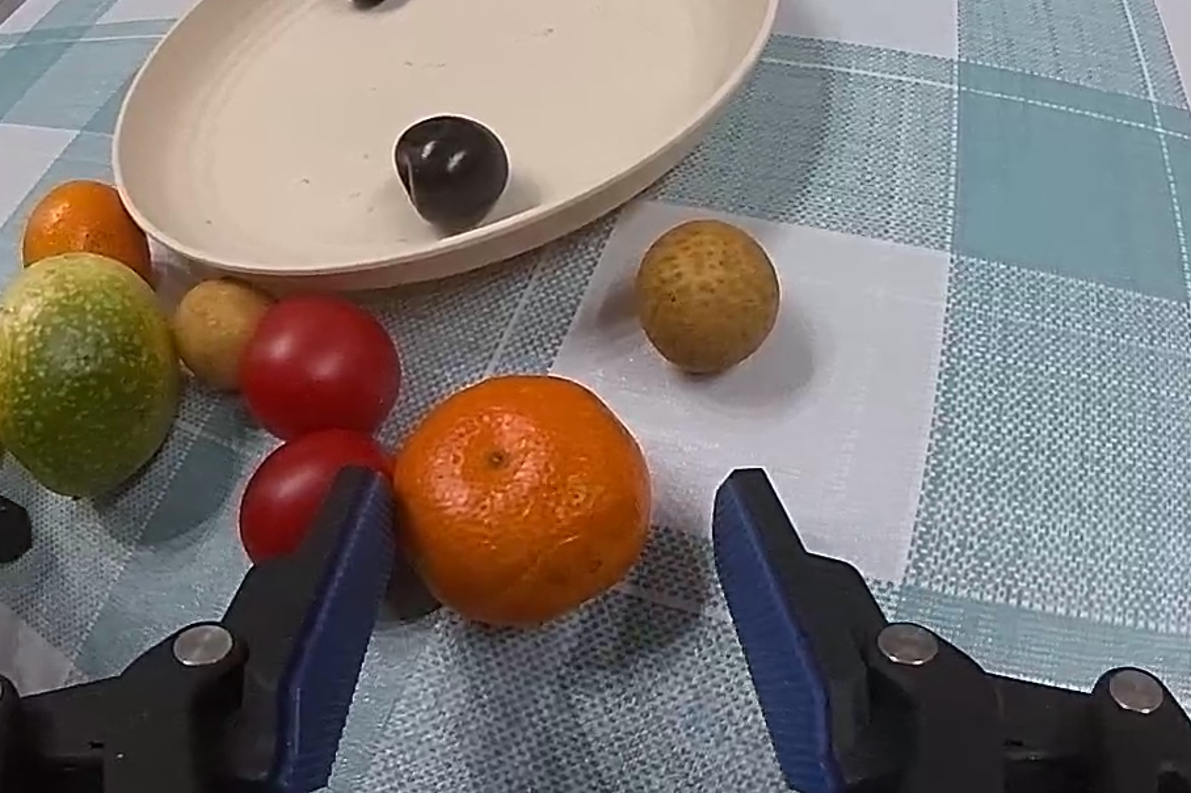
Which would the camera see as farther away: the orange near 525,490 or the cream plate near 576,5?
the cream plate
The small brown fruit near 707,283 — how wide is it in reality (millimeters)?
approximately 26 millimeters
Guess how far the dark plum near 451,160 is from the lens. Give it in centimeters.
approximately 17.4 centimeters
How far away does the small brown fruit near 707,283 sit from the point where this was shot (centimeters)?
approximately 13.8 centimeters
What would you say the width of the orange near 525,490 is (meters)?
approximately 0.039 meters
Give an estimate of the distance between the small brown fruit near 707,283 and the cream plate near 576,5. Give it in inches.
approximately 5.2 inches
